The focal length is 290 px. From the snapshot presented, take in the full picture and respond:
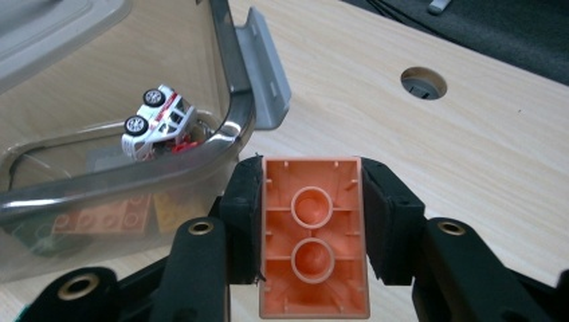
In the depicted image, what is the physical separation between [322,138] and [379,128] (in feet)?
0.188

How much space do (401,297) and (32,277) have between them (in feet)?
0.868

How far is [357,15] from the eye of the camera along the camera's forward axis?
373 millimetres

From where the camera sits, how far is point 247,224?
7.1 cm

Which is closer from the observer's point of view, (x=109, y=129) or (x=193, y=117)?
(x=193, y=117)

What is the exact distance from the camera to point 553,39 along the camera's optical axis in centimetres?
134.0

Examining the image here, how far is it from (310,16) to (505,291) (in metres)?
0.380

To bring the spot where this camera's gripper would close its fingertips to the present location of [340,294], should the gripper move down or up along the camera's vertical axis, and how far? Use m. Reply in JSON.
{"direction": "down", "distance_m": 0.031}

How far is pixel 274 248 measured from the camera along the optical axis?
0.085 meters

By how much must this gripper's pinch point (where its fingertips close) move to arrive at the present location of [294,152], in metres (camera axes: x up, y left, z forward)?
(0.014, -0.001, 0.153)

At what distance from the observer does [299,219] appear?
0.087m

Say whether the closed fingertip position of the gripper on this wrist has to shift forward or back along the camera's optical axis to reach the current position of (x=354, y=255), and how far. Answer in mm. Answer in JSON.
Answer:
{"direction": "back", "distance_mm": 30}

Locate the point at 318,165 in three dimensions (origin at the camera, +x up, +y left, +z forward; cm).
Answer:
(-0.1, -1.1, 9.0)

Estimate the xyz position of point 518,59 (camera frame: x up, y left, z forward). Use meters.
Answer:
(0.443, -1.026, 1.265)

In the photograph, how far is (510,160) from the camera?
0.266 metres

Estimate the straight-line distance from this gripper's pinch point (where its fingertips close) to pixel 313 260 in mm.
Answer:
36

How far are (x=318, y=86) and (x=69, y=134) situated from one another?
24.5cm

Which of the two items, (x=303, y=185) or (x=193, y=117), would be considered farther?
(x=193, y=117)

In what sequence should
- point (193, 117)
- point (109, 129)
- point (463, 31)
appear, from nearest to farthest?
point (193, 117), point (109, 129), point (463, 31)

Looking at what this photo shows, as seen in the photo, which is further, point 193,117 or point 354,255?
point 193,117

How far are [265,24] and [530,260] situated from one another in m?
0.260

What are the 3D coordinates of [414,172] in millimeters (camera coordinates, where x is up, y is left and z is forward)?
(-10, -115, 258)

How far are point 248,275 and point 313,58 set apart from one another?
29.7cm

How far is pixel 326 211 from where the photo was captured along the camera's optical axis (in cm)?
8.7

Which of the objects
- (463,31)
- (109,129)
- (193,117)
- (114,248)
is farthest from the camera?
(463,31)

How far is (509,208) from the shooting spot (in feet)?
0.793

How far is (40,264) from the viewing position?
0.641ft
